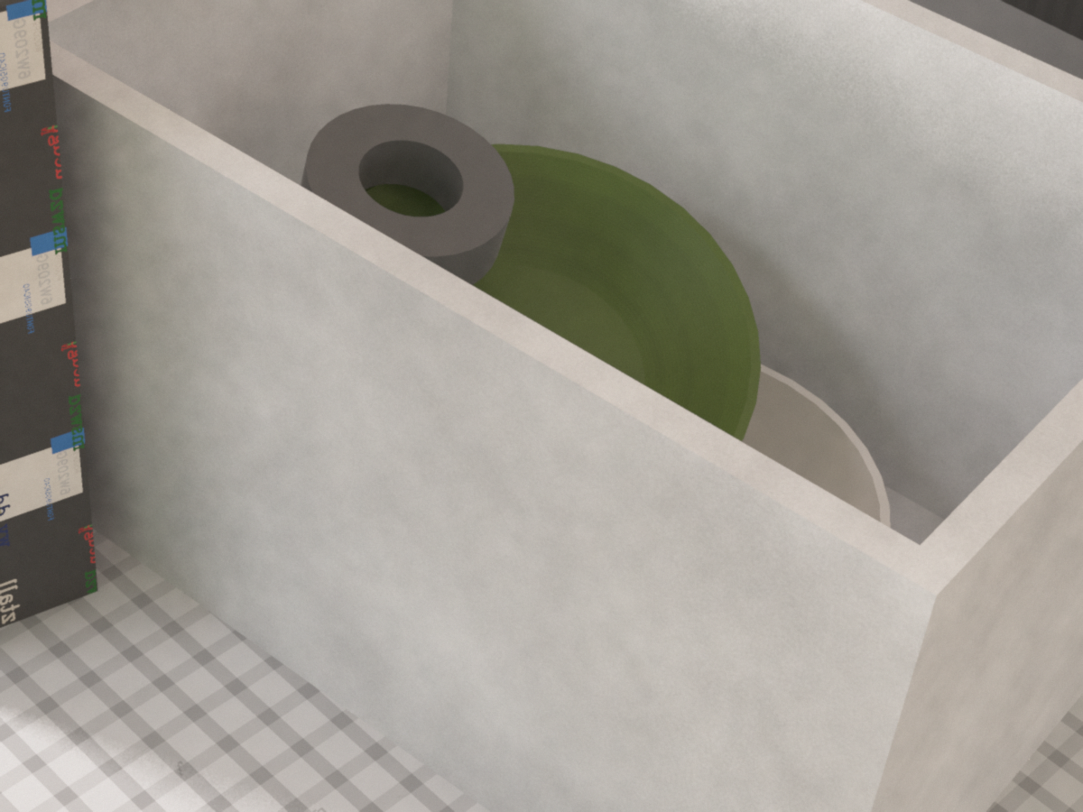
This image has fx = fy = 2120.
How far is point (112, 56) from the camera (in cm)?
60.0
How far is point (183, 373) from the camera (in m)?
0.588
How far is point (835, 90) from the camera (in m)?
0.639
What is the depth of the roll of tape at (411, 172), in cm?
65.5
